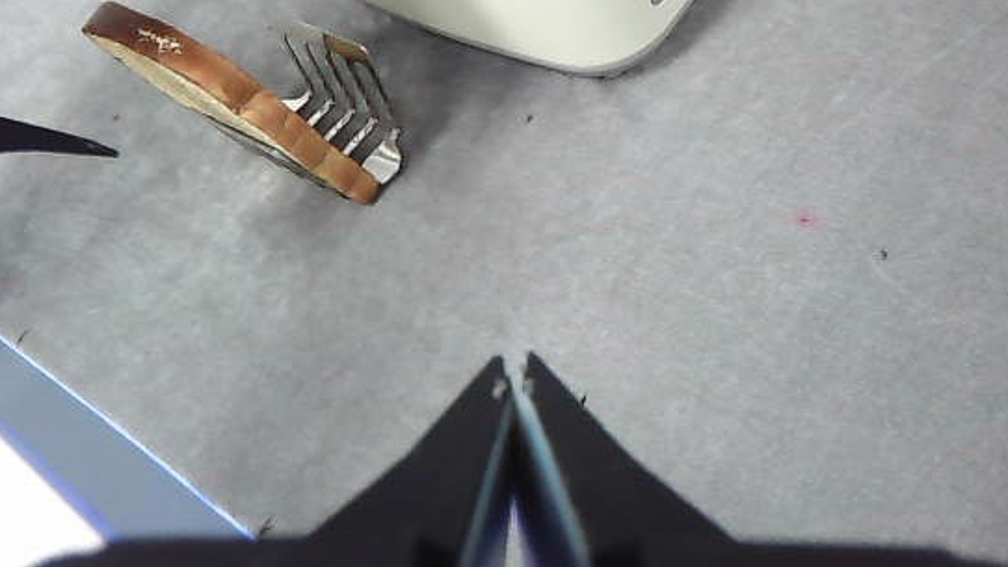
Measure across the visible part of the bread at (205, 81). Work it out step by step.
Physical span ≈ 15.9 cm
Endpoints: (92, 16), (377, 181)
Span in the image = √((377 − 92)² + (181 − 16)²) = 329 px
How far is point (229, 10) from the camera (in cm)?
59.0
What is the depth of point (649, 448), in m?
0.359
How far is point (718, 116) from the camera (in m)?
0.429
